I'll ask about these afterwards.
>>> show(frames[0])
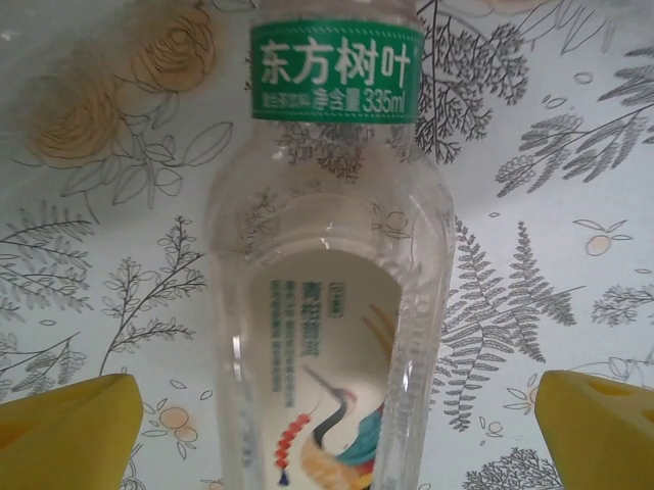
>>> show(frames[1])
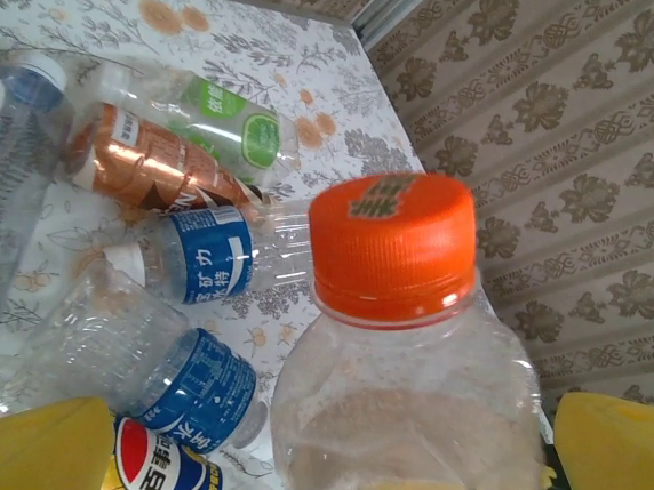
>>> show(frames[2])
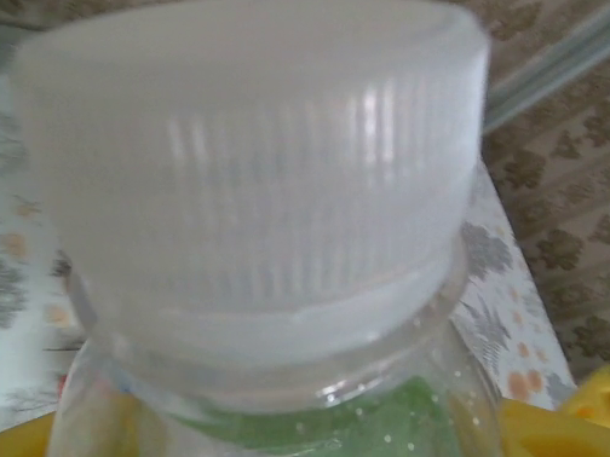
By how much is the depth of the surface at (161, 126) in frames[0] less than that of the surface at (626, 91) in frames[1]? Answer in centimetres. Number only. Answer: 41.2
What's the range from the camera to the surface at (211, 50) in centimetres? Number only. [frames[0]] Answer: 11.9
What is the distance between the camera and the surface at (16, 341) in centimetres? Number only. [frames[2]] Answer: 30.0
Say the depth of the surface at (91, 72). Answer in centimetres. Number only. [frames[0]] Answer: 12.1
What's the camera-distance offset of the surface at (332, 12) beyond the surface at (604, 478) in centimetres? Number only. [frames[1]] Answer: 59.0
